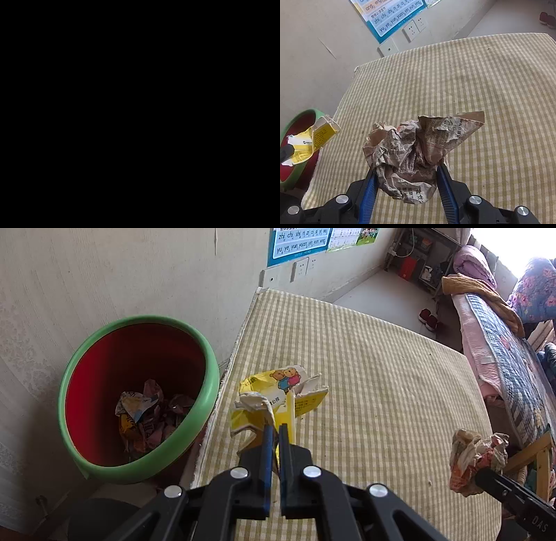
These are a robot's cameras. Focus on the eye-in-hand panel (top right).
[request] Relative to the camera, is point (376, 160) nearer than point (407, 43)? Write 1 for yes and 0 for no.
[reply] 1
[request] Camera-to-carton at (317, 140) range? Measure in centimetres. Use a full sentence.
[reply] Measured from the camera, the carton at (317, 140) is 24.2 cm away.
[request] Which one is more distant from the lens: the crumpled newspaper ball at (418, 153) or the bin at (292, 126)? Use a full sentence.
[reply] Of the crumpled newspaper ball at (418, 153) and the bin at (292, 126), the one with the larger depth is the bin.
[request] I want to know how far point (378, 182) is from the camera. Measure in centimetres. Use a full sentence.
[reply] In camera coordinates, point (378, 182) has a depth of 9.9 cm.
